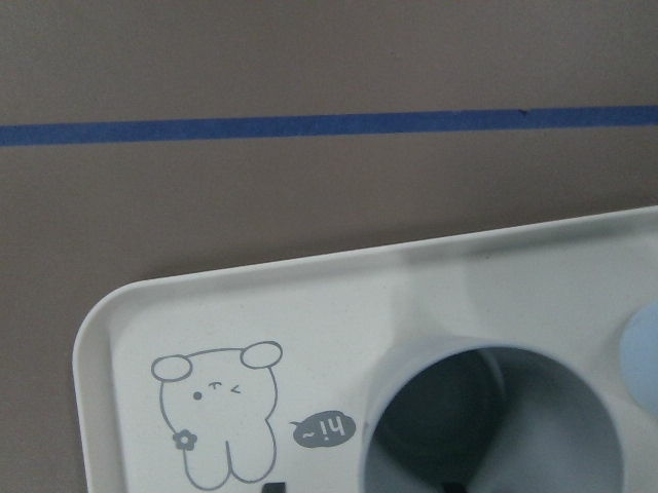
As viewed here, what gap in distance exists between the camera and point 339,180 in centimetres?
22.4

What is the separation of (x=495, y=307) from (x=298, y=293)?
0.090 meters

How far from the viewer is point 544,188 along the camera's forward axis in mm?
225

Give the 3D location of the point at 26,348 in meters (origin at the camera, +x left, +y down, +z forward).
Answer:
(0.139, 0.046, 0.219)

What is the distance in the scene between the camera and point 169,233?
22.2cm

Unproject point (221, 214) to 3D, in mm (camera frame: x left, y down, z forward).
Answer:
(50, -16, 223)

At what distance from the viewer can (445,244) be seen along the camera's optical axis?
217 millimetres

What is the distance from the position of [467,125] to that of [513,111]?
0.92 inches

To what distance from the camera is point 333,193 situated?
22.4 centimetres

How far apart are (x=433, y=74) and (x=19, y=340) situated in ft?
0.753

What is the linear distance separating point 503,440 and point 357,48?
19.4 centimetres

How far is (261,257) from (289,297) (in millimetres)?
23

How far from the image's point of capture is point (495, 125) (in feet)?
0.744

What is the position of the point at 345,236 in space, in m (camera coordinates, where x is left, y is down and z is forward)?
(-0.008, -0.006, 0.223)

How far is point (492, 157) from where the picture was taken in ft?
0.741

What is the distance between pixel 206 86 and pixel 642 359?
23.9cm

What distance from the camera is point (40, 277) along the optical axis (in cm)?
22.1

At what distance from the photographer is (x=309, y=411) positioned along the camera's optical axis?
0.217 meters
